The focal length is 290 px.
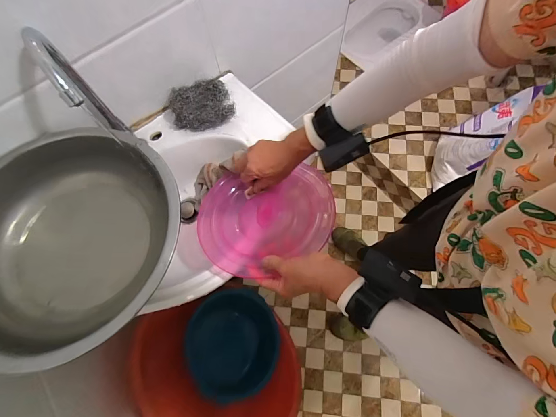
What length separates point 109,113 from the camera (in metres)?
0.536

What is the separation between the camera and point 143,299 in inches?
15.48

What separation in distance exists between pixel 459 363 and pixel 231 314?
34.81 inches

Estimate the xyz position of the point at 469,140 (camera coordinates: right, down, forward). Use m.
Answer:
(0.611, -0.215, 0.912)

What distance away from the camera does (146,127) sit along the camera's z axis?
63.9cm

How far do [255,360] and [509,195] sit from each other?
3.181 ft

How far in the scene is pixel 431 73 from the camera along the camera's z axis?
0.332m

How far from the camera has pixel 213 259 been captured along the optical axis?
0.501 meters

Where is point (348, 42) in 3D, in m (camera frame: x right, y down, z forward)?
(0.341, -0.808, 1.396)

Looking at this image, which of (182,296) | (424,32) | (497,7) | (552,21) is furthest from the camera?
(182,296)

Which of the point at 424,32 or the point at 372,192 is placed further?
the point at 372,192

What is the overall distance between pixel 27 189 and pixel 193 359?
0.678 m

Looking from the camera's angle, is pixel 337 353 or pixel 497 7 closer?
pixel 497 7

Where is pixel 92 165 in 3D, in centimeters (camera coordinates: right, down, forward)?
(-34.7, -8.1, 53.5)

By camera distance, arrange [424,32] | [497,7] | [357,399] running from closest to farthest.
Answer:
[497,7] → [424,32] → [357,399]

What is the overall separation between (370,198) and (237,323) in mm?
764

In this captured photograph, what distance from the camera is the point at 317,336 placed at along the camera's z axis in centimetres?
110.9

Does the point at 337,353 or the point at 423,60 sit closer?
the point at 423,60

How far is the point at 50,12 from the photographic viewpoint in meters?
0.406

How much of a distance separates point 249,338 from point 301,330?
0.210 m

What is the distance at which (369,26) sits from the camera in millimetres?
1384

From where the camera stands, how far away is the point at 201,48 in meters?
0.615

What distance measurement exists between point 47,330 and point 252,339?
0.730 meters
